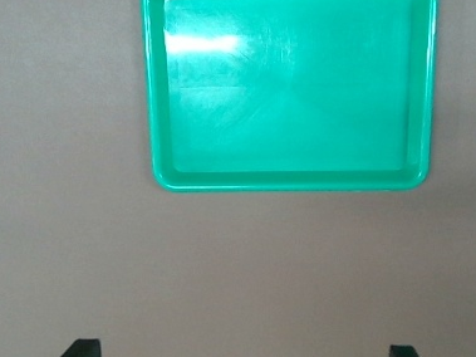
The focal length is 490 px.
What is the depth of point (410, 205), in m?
0.631
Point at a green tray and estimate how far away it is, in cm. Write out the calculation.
Position in the image: (290, 77)
Opposite edges: (147, 84), (432, 79)
Size in the image = sqrt((432 - 147)**2 + (84 - 79)**2) = 285 px
Actual size ~ 33.7 cm
Depth = focal length * actual size / size in the image = 490 * 33.7 / 285 = 57.9 cm
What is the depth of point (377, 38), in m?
0.581
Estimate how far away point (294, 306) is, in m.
0.666
